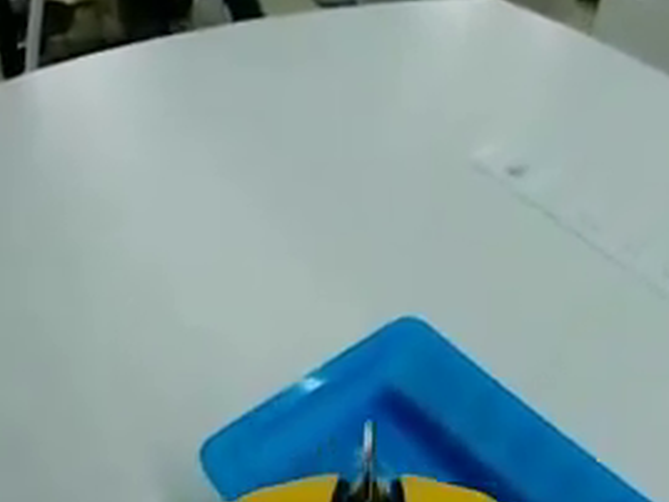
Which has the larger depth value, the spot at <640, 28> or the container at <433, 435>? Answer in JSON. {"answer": "spot at <640, 28>"}
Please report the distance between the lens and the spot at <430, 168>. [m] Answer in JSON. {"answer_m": 0.450}
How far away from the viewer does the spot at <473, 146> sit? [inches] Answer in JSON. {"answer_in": 19.2}
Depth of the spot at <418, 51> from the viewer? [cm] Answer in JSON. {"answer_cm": 67.5}
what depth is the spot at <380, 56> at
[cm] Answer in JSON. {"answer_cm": 64.5}
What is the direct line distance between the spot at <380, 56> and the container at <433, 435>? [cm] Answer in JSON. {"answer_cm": 52.2}
